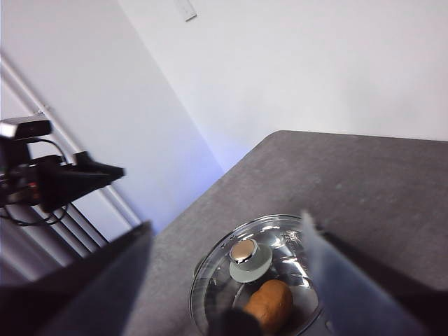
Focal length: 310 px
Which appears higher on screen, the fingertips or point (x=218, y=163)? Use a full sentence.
Point (x=218, y=163) is higher in the shot.
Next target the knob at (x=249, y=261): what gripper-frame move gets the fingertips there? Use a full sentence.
Reaching the knob at (x=249, y=261) means the fingers travel 0.029 metres right, 0.213 metres down and 0.252 metres forward.
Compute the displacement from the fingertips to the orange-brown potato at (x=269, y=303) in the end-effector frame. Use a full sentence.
To touch the orange-brown potato at (x=269, y=303), the robot must shift its gripper 0.061 metres right, 0.288 metres down and 0.251 metres forward.
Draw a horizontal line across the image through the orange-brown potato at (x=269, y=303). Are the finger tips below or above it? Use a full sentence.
The finger tips appear above the orange-brown potato at (x=269, y=303) in the image.
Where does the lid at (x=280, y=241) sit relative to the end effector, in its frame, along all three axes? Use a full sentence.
To land the fingertips on the lid at (x=280, y=241), translate the gripper 0.089 metres right, 0.246 metres down and 0.349 metres forward.
